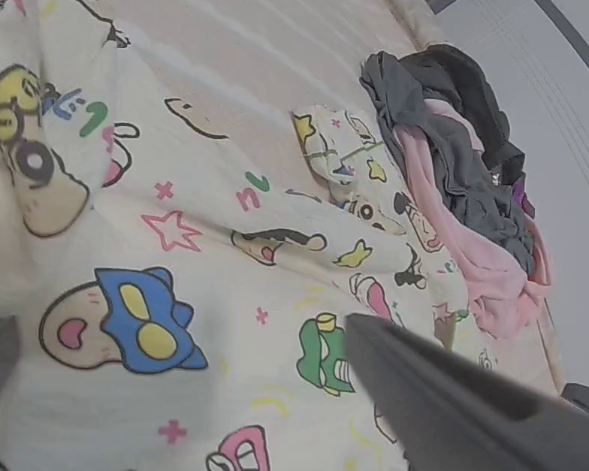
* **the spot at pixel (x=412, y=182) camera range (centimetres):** 43.8
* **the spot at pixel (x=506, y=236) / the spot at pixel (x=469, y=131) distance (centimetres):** 14.1
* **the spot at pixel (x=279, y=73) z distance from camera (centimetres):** 29.1
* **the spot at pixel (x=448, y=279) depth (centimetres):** 34.6
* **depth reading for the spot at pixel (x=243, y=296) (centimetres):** 17.4
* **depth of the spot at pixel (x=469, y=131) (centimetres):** 50.8
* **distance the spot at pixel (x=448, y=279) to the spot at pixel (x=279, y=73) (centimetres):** 22.5
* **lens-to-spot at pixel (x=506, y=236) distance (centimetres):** 49.5
